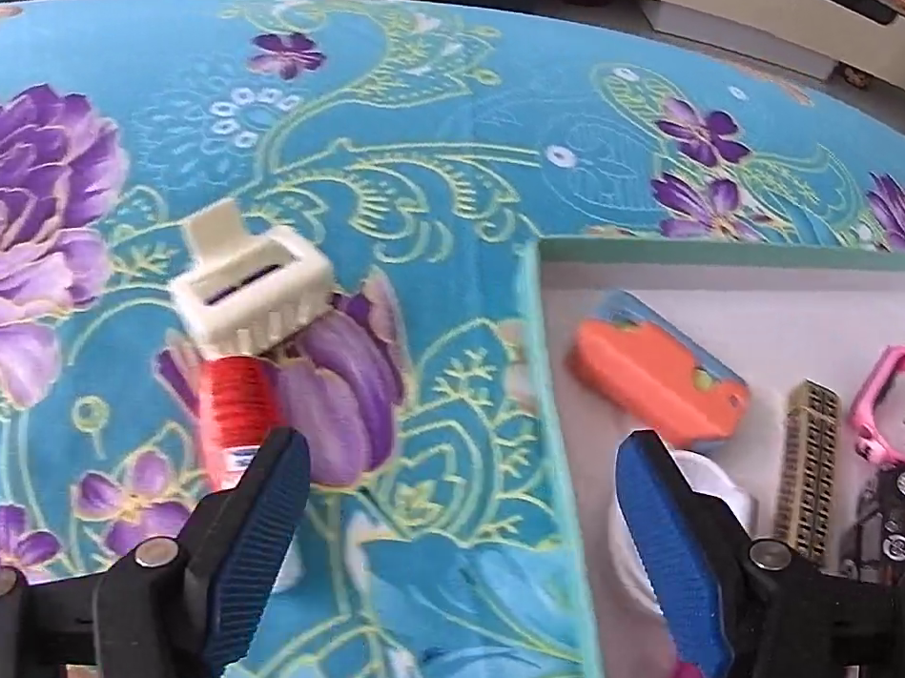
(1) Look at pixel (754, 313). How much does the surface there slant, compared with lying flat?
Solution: 1 deg.
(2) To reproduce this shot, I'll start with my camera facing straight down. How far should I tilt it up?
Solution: 30 deg.
